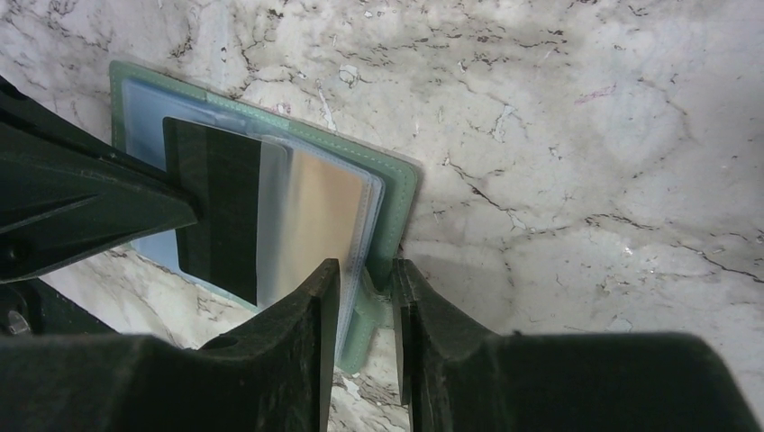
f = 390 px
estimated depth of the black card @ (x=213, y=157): 167 millimetres
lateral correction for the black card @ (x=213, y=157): left
